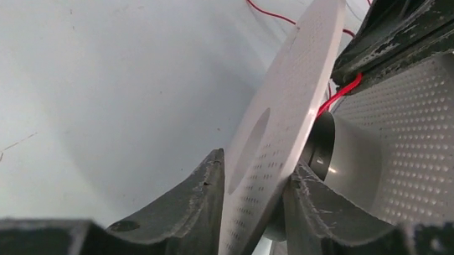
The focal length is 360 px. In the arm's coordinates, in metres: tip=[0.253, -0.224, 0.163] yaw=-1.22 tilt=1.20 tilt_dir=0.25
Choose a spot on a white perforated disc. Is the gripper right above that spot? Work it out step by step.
White perforated disc: pixel (269, 140)
Spot straight below the gripper: (254, 159)
Error right in the image ≈ 0.004 m
Error up in the image ≈ 0.006 m
Image right, in the arm's axes = (cos(yaw), sin(yaw)) = (cos(-1.22), sin(-1.22)) = (0.344, -0.939)
Image up, in the arm's axes = (-sin(yaw), cos(yaw)) = (0.939, 0.344)
Move = error right * image right + error up * image up = 0.004 * (0.344, -0.939) + 0.006 * (0.939, 0.344) = (0.007, -0.002) m
Goal = tip + move = (0.253, -0.224) + (0.007, -0.002) = (0.260, -0.226) m
Distance to move = sqrt(0.007^2 + (-0.002)^2) = 0.007 m
Lined up (within 0.02 m)? 0.007 < 0.02, so yes
